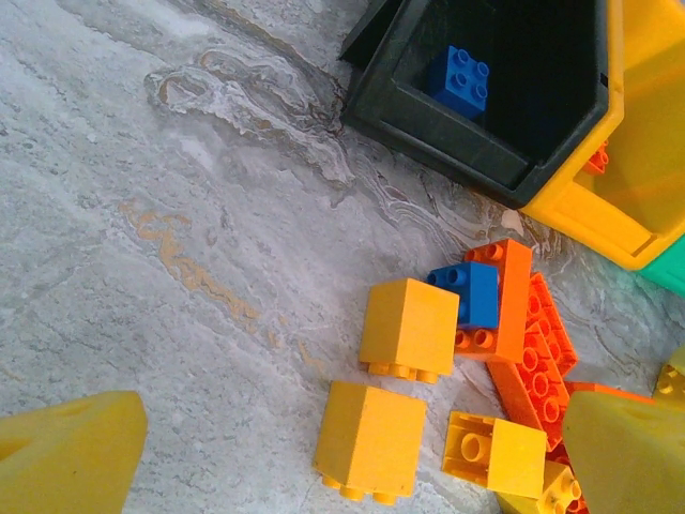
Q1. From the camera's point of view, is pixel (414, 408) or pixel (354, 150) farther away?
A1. pixel (354, 150)

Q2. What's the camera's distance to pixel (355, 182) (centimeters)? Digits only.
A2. 22.3

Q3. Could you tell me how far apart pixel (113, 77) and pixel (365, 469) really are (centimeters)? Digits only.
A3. 18.8

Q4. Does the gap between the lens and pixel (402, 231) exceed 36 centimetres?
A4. Nope

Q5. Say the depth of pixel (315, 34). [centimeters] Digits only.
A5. 22.7

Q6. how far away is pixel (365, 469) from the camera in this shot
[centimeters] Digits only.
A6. 16.3

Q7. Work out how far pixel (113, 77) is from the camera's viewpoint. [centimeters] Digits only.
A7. 17.2

